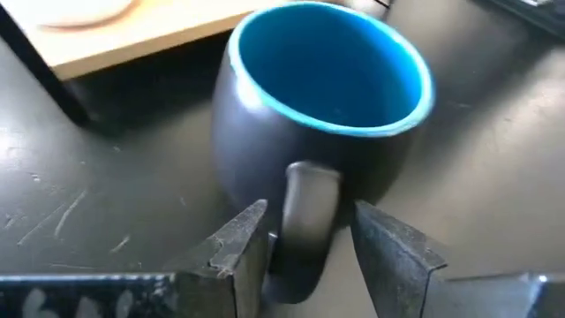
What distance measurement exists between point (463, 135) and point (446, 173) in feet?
0.177

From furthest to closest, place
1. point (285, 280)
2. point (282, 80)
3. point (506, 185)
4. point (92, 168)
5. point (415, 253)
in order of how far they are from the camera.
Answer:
1. point (506, 185)
2. point (92, 168)
3. point (282, 80)
4. point (285, 280)
5. point (415, 253)

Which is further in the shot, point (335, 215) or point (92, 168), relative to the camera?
point (92, 168)

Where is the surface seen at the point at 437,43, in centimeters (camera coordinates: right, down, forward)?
(18.4, -14.2, 34.2)

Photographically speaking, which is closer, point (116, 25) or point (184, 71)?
point (116, 25)

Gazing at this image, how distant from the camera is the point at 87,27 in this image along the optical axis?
0.645 ft

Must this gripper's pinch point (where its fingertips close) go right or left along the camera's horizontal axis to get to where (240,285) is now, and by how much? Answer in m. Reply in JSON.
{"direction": "left", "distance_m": 0.020}

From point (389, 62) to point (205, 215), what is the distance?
13.6 centimetres

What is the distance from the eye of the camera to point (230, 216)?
0.180m

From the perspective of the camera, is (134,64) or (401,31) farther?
(401,31)

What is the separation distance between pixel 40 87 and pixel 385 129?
0.833 feet

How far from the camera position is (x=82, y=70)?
7.37 inches

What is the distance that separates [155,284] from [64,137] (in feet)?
0.695

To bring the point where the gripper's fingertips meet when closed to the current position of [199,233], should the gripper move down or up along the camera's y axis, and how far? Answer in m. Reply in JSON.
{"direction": "down", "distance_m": 0.024}

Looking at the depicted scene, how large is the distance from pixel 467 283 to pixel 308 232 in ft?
0.162

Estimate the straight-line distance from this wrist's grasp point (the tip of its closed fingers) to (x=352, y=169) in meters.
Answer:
0.023

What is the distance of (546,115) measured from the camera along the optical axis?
0.293m

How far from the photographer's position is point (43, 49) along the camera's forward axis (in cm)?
17.9

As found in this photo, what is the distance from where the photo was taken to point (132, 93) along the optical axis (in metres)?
0.226

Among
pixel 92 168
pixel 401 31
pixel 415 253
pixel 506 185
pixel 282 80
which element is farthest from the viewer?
pixel 401 31

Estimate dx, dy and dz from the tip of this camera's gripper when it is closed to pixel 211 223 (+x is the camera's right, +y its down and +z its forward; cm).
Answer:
(-5.5, 1.9, 6.6)

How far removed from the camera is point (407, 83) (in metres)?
0.133

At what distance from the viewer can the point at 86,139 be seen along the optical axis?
0.643ft

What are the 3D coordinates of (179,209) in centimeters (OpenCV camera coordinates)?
(-6.6, 3.0, 17.8)

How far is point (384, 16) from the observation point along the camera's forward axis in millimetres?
357

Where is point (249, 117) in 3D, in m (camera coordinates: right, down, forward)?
(-0.013, -0.016, 0.102)

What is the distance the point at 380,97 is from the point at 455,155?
131mm
